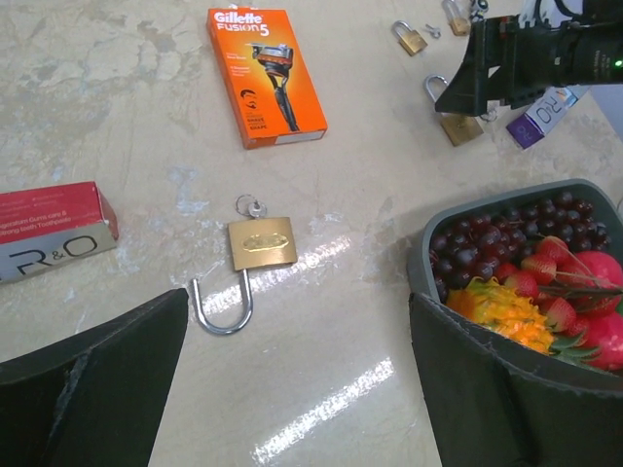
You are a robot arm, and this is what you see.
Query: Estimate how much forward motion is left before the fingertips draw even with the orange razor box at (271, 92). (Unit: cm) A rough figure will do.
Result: 34cm
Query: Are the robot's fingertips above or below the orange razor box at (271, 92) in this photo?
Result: Below
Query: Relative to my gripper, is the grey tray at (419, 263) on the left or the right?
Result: Right
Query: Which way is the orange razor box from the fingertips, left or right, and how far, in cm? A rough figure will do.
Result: 4cm left
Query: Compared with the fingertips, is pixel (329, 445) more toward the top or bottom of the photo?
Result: Bottom
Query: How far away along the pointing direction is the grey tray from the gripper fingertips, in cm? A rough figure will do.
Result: 17cm
